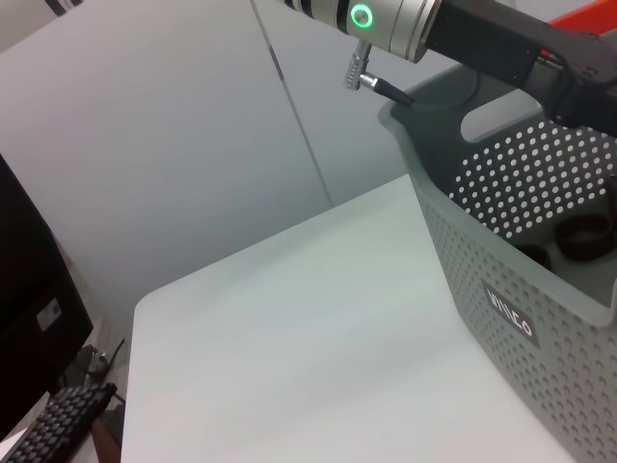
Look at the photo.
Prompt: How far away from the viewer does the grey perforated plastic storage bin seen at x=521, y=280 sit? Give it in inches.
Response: 11.2 in

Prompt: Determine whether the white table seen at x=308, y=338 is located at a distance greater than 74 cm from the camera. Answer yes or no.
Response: No

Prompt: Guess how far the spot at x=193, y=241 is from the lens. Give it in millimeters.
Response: 867 mm

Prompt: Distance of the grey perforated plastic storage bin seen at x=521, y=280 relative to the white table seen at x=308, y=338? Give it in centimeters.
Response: 28.5 cm

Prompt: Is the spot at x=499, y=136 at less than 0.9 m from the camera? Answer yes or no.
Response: Yes

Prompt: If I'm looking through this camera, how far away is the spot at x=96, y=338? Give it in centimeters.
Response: 216.3 cm

